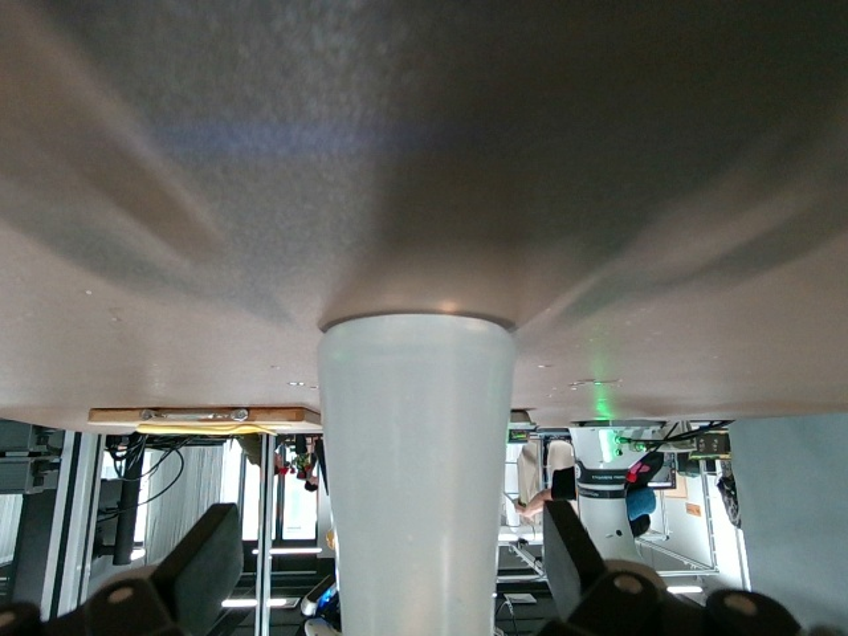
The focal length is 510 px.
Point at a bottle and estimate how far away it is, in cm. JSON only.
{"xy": [414, 464], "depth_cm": 15.8}
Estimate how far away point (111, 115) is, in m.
0.061
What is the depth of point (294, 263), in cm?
11.3
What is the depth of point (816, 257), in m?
0.114
